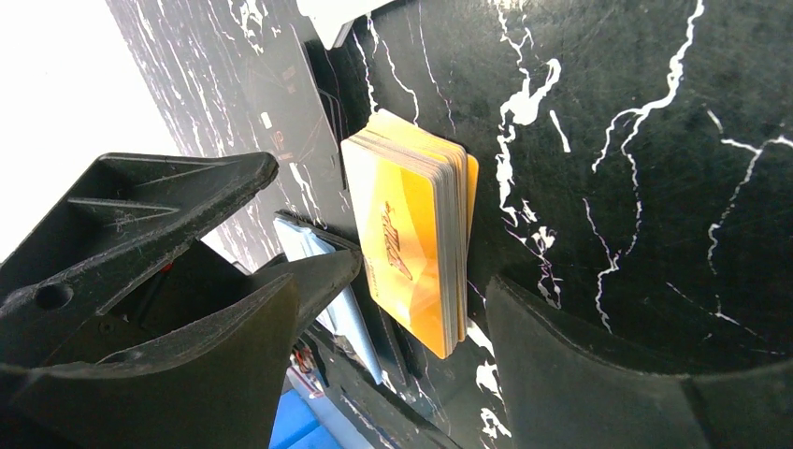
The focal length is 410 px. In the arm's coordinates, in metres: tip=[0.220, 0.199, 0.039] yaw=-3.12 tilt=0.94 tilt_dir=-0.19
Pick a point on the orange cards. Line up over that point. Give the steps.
Orange cards: pixel (411, 253)
Going straight down, the gripper lands at: (417, 266)
Error right in the picture ≈ -0.004 m
Error up in the picture ≈ 0.005 m
Picture right, in the arm's axes = (cos(yaw), sin(yaw)) = (cos(-3.12), sin(-3.12)) = (-1.000, -0.022)
Picture up, in the arm's axes = (-sin(yaw), cos(yaw)) = (0.022, -1.000)
Move = error right × picture right + error up × picture up = -0.004 × (-1.000, -0.022) + 0.005 × (0.022, -1.000) = (0.004, -0.005) m
Goal = tip + move = (0.220, 0.199) + (0.004, -0.005) = (0.224, 0.194) m
Length of the move = √(0.004² + (-0.005)²) = 0.006 m
Lined up to begin with (within 0.02 m)? 0.006 < 0.02, so yes
